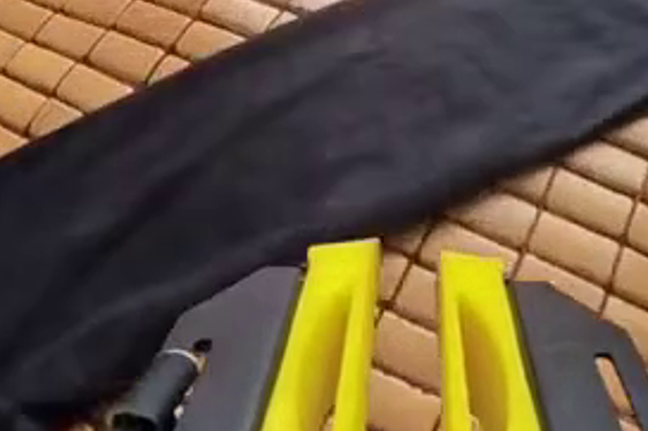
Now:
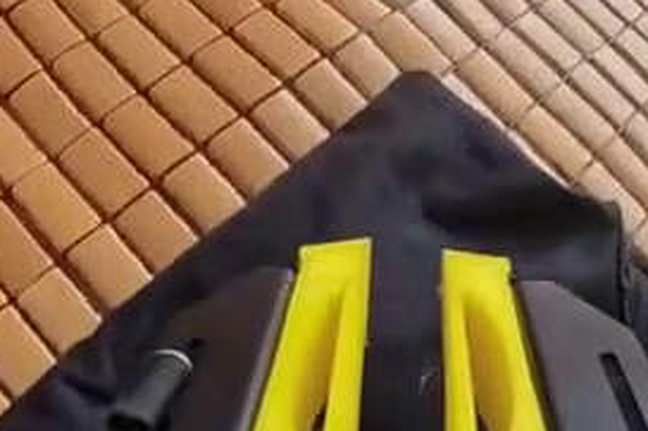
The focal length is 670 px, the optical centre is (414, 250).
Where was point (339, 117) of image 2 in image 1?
out of view
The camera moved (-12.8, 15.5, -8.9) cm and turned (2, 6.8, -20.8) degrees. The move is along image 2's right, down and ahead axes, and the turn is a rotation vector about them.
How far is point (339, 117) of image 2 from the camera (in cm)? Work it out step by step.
Match in image 1: out of view, so can't triangulate
Depth ~ 27.0 cm
